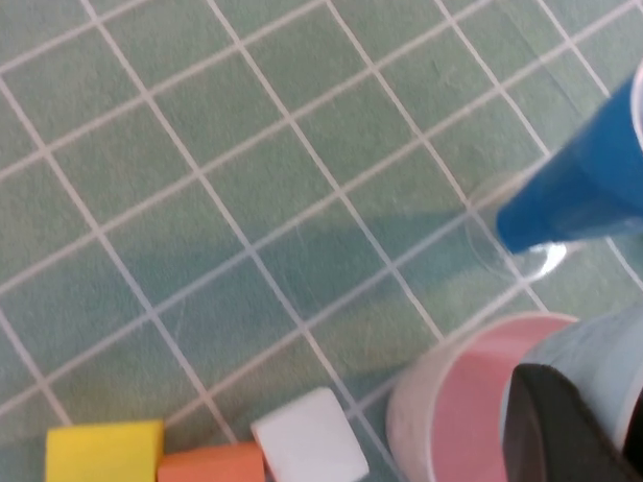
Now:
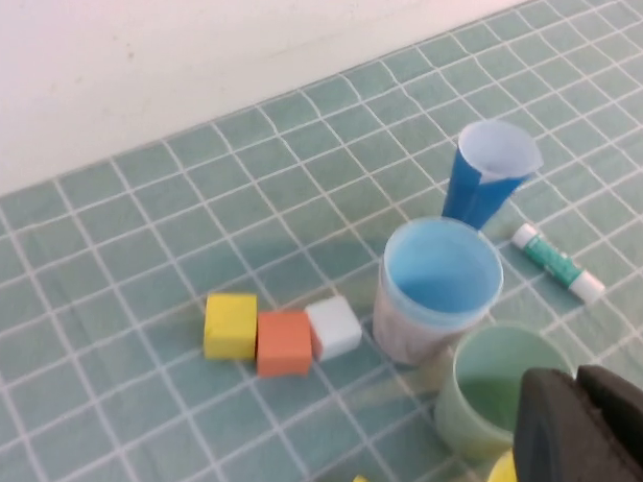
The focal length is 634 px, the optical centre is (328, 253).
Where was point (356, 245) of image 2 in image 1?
[351, 235]
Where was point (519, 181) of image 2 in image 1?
out of view
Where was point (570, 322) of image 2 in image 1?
out of view
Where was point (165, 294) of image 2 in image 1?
out of view
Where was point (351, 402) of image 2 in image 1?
out of view
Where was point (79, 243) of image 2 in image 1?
out of view
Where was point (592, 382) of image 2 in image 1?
on the gripper
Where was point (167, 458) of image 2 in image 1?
out of view
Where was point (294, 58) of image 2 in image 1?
out of view
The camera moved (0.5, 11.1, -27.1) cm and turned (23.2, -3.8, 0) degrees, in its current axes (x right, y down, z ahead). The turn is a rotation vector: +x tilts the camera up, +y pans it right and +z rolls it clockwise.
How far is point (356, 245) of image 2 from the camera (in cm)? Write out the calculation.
Match in image 1: (351, 235)
Lens distortion: small
Corrected for the turn = (351, 235) rotated by (-23.2, 3.8, 0) degrees = (397, 504)
Shift in y = 504 − 245 = 259 px
Pixels from centre = 504 − 253 = 251 px
Depth = (focal length × move down − pixels from centre × move ahead) ÷ shift = (634 × 11.1 − 251 × (-27.1)) ÷ 259 = (7037.4 − (-6802.1)) ÷ 259 = 13839.5 ÷ 259 = 53.4 cm
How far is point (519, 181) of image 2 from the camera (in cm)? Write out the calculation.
Match in image 1: out of view, so can't triangulate
Depth ≈ 43.1 cm
